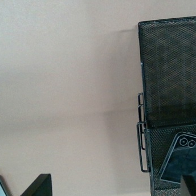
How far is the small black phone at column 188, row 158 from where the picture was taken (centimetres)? 32.3 centimeters.
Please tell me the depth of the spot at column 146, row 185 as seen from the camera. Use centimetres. 50.8 centimeters.
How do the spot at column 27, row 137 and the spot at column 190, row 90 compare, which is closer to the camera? The spot at column 190, row 90.
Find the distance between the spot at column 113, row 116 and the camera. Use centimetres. 45.9 centimeters.
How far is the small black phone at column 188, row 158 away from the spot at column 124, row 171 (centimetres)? 20.9 centimeters.
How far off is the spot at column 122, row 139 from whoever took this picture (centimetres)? 47.5 centimeters.
